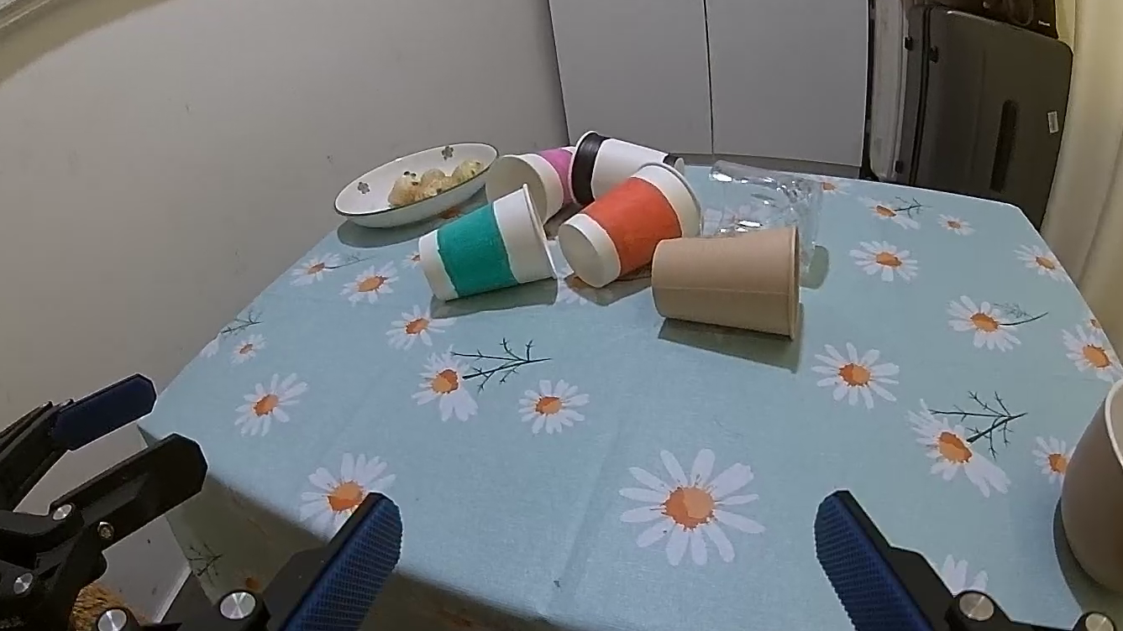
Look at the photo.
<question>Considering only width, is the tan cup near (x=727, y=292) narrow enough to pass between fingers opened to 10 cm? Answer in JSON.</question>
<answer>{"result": true}</answer>
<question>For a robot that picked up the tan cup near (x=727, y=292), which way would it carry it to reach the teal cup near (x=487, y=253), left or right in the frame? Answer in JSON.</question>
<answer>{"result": "left"}</answer>
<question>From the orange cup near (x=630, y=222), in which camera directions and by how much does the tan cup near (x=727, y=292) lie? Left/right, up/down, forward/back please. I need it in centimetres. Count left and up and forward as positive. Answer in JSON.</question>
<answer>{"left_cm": -5.3, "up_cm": -5.7, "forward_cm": -6.2}</answer>
